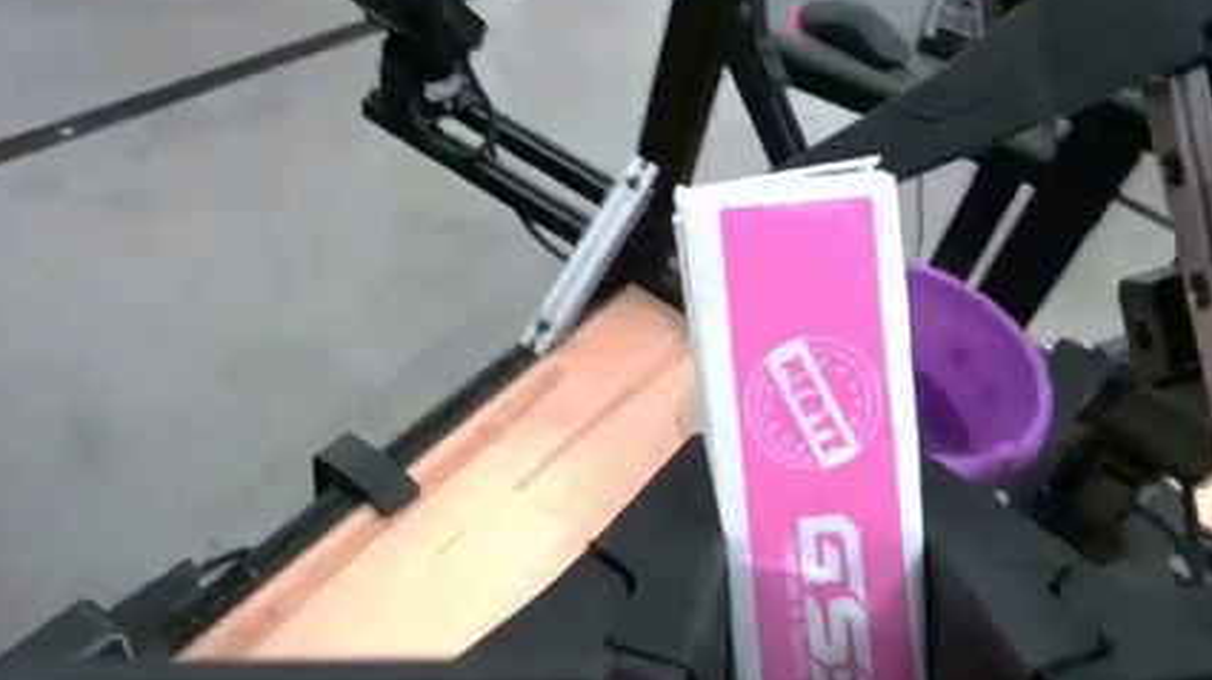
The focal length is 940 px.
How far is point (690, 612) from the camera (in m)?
0.07
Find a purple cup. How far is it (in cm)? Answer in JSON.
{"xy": [981, 361], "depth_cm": 58.0}
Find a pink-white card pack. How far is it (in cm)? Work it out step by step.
Position in the image: (790, 238)
Edges: (720, 513), (920, 492)
Size in the image = sqrt((920 - 720)^2 + (513 - 492)^2) = 201 px
Physical size ≈ 1.7 cm
Depth = focal length * physical size / size in the image = 940 * 1.7 / 201 = 8.0 cm
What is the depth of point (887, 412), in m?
0.08
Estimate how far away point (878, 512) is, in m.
0.08
